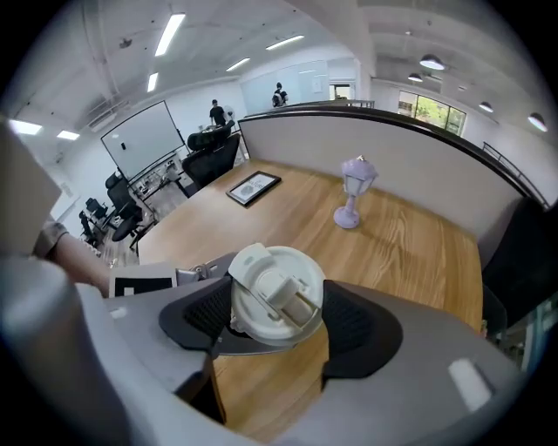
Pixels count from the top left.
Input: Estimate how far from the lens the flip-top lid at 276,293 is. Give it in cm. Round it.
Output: 8
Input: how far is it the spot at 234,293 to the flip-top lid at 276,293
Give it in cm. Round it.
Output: 4
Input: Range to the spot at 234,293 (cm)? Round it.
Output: 10
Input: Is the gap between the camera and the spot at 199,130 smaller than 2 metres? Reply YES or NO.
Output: NO
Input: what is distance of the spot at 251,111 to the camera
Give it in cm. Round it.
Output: 474
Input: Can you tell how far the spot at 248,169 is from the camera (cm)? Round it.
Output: 70
